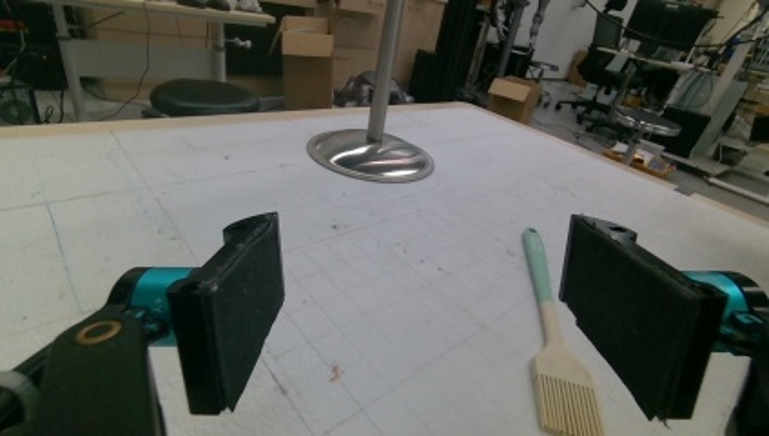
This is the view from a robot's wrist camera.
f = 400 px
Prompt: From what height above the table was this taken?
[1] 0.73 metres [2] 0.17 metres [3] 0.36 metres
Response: 2

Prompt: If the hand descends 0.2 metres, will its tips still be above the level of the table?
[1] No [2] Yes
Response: 1

